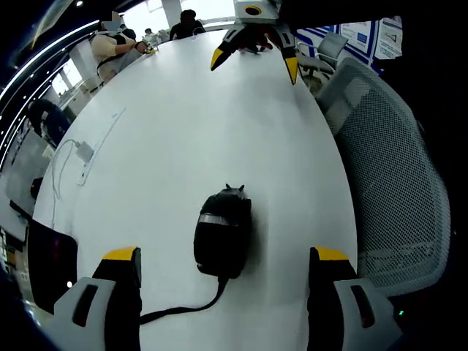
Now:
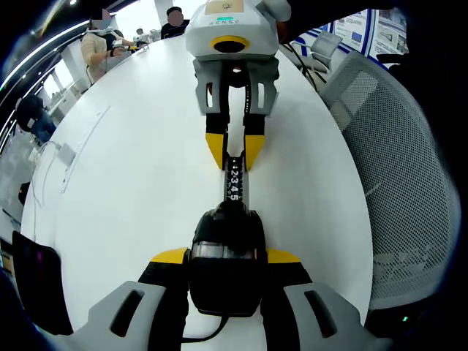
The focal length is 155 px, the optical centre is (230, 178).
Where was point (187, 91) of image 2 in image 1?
[197, 95]
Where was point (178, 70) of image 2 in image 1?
[188, 74]
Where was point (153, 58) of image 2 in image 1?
[163, 59]
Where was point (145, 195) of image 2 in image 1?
[161, 184]
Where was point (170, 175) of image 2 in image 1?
[182, 167]
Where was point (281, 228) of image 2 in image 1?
[271, 212]
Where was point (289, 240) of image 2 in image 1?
[278, 223]
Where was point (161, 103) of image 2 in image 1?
[174, 105]
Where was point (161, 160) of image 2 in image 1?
[175, 155]
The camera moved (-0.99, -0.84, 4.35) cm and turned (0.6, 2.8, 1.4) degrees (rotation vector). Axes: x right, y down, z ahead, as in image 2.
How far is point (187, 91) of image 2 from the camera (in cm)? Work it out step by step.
In image 1: (197, 95)
Lens distortion: too large to triangulate
Estimated depth ≈ 30.5 cm
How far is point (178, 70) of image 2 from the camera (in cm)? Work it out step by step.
In image 1: (188, 74)
Lens distortion: too large to triangulate
Estimated depth ≈ 38.6 cm
